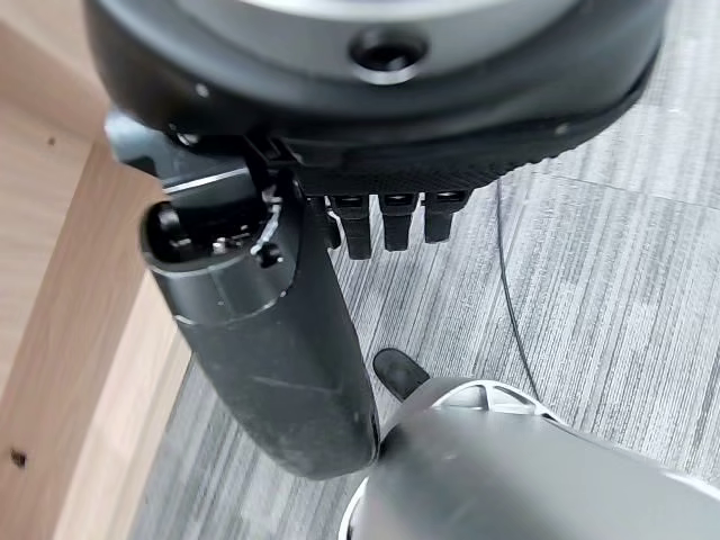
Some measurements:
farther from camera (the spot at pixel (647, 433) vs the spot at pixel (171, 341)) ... The spot at pixel (171, 341)
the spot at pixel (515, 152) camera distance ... 5.5 centimeters
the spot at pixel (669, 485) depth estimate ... 10.8 centimeters
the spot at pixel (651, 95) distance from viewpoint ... 54.6 centimeters
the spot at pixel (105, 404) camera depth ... 60.3 centimeters
